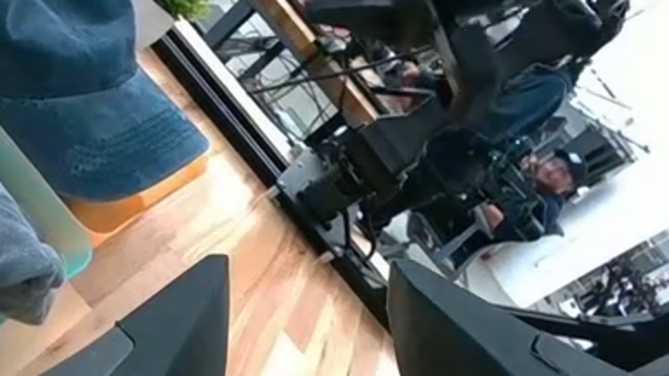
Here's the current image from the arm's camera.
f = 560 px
distance from camera to the spot at <198, 331>?
=> 72 mm
So how far away from us is the spot at <37, 165> in this picture?
=> 339 mm
distance from the spot at <37, 165> to the spot at <198, 331>?
=> 320 mm
